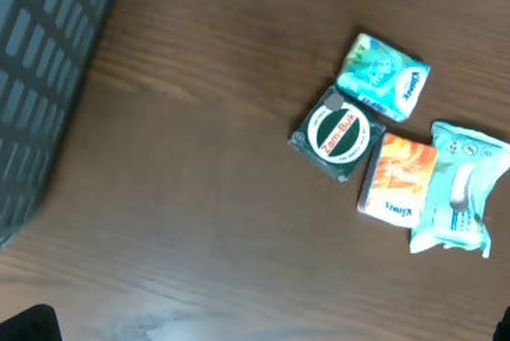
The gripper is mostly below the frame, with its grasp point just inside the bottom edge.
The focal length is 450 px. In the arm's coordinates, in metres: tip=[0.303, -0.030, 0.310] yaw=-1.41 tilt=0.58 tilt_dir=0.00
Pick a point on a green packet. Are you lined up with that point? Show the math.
Green packet: pixel (336, 135)
Going straight down, the gripper lands at: (236, 248)
Gap right in the image ≈ 0.086 m
Gap up in the image ≈ 0.100 m
Image right, in the arm's axes = (cos(yaw), sin(yaw)) = (cos(-1.41), sin(-1.41)) = (0.160, -0.987)
Image up, in the arm's axes = (-sin(yaw), cos(yaw)) = (0.987, 0.160)
Move = gap right * image right + gap up * image up = 0.086 * (0.160, -0.987) + 0.100 * (0.987, 0.160) = (0.112, -0.069) m
Target = tip + move = (0.303, -0.030) + (0.112, -0.069) = (0.415, -0.099) m
Length of the move = sqrt(0.112^2 + (-0.069)^2) = 0.132 m
Lined up (within 0.02 m)? 0.132 >= 0.02, so no
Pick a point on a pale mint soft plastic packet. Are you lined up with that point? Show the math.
Pale mint soft plastic packet: pixel (475, 157)
Going straight down, the gripper lands at: (236, 248)
Gap right in the image ≈ 0.209 m
Gap up in the image ≈ 0.082 m
Image right, in the arm's axes = (cos(yaw), sin(yaw)) = (cos(-1.41), sin(-1.41)) = (0.160, -0.987)
Image up, in the arm's axes = (-sin(yaw), cos(yaw)) = (0.987, 0.160)
Move = gap right * image right + gap up * image up = 0.209 * (0.160, -0.987) + 0.082 * (0.987, 0.160) = (0.114, -0.193) m
Target = tip + move = (0.303, -0.030) + (0.114, -0.193) = (0.417, -0.223) m
Length of the move = sqrt(0.114^2 + (-0.193)^2) = 0.224 m
Lined up (within 0.02 m)? 0.224 >= 0.02, so no
